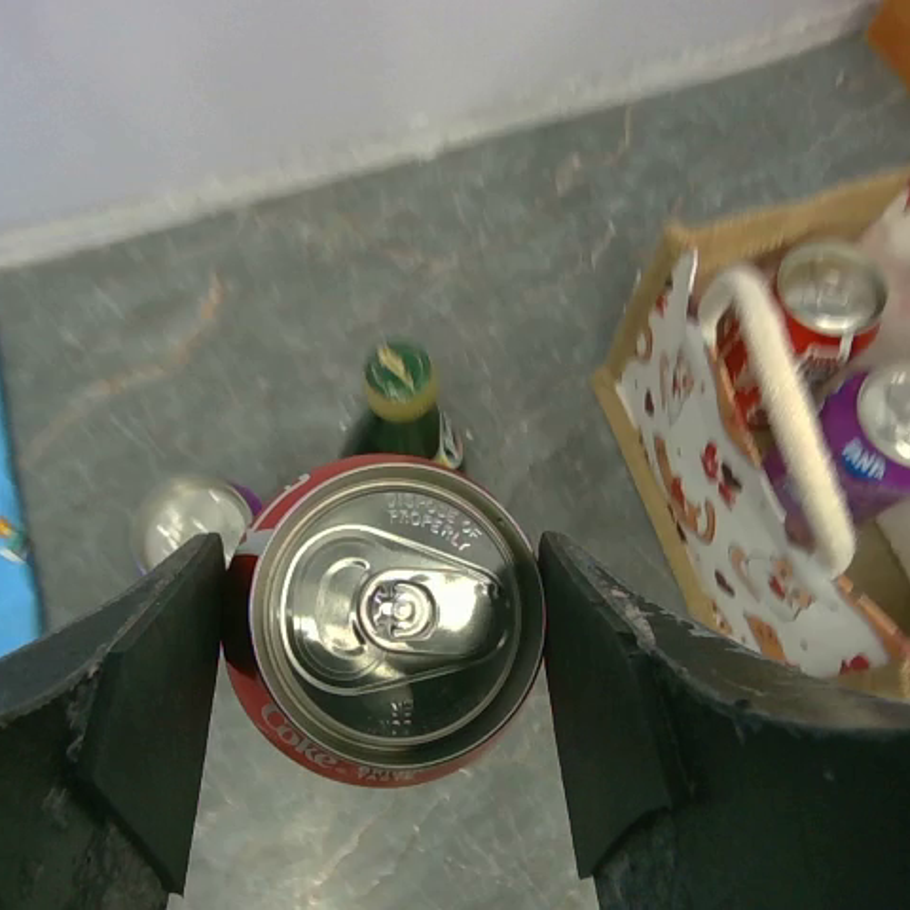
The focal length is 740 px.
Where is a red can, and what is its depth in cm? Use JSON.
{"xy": [385, 617], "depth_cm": 13.0}
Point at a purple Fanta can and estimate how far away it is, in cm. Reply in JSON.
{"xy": [899, 418], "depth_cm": 34.2}
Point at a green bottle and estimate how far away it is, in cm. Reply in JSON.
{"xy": [402, 421], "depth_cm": 28.7}
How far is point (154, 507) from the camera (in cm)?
33.5
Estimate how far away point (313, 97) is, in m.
0.48
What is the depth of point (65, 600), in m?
0.43
